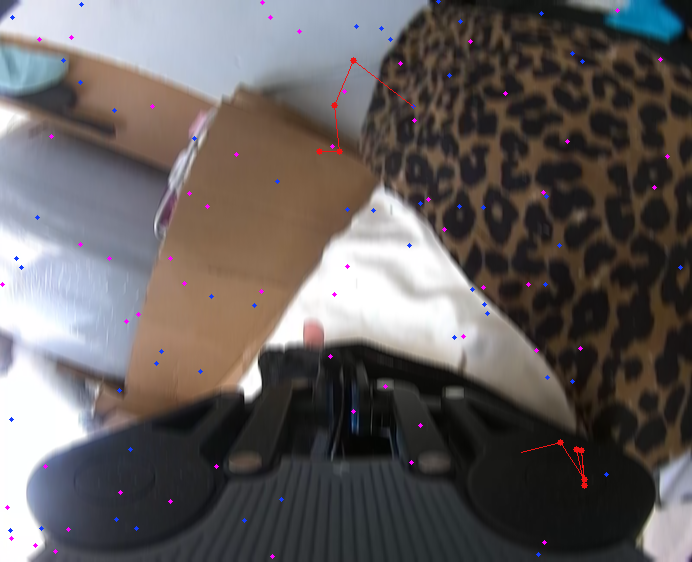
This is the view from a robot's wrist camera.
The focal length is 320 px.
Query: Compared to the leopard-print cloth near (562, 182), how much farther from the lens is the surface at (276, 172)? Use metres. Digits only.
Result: 0.21
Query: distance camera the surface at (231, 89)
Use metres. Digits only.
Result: 0.28
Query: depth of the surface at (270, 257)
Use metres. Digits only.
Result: 0.43
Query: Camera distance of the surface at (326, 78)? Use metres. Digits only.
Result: 0.28
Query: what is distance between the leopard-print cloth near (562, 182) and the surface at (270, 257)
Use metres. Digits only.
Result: 0.37
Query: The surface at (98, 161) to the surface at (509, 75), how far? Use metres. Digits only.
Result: 0.78
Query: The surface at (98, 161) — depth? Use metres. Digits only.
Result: 0.53
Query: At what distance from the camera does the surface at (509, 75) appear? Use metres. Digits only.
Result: 0.14
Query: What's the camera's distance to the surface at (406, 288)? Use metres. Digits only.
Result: 0.28
